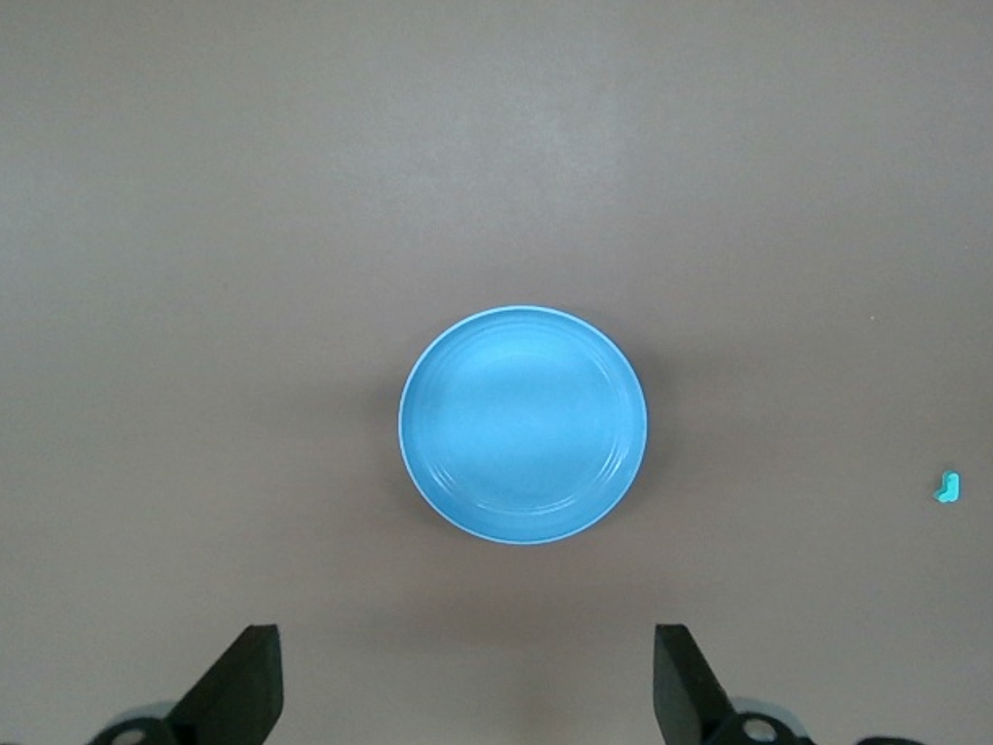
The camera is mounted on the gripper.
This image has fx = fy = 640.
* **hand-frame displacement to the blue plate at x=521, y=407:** 1.9 centimetres right; 2.4 centimetres up; 35.8 centimetres forward
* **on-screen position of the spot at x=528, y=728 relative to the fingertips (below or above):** below
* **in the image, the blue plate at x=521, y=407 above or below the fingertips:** above
